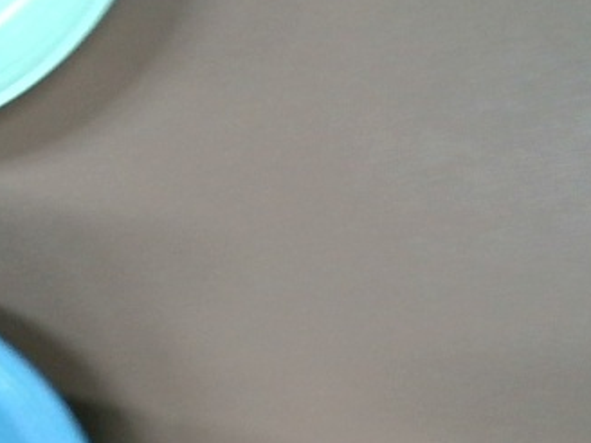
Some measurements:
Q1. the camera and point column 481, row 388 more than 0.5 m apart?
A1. no

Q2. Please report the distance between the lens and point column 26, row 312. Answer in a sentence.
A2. That's 0.245 m.

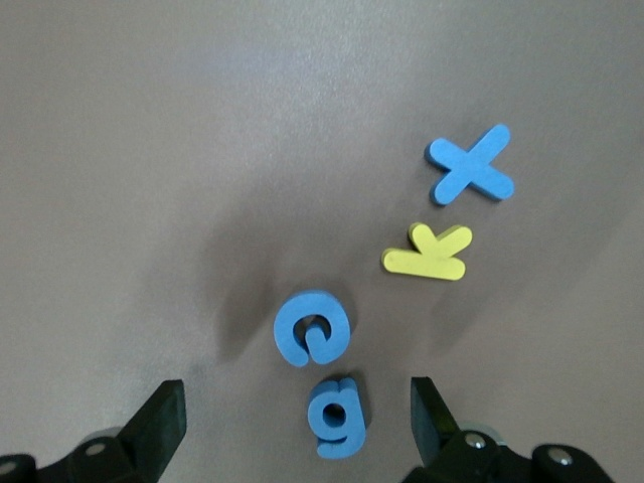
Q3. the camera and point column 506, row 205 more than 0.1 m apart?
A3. yes

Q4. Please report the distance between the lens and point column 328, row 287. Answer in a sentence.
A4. That's 0.166 m.

